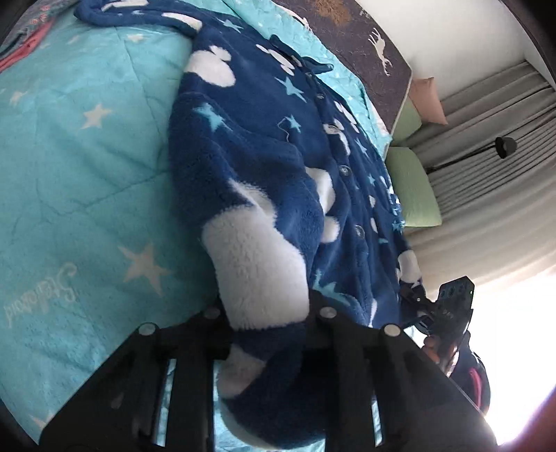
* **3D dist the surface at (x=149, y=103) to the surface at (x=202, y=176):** 8.6 cm
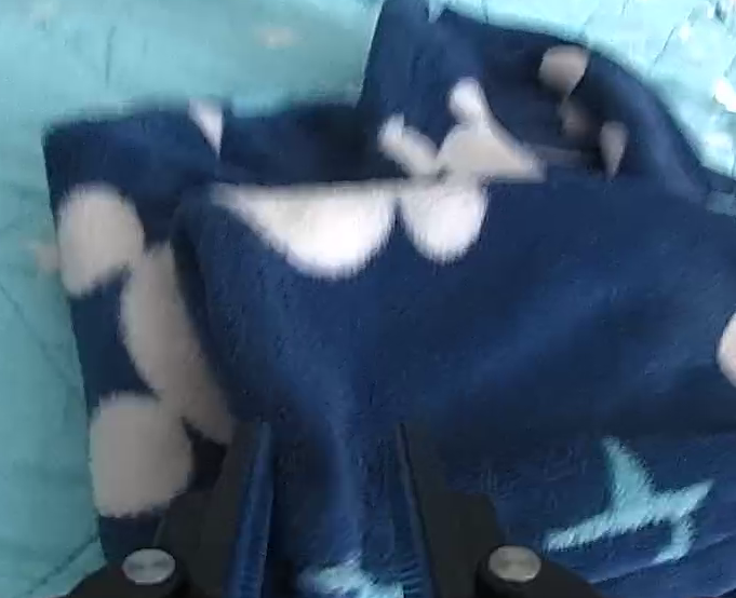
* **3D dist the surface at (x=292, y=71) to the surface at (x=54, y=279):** 16.0 cm
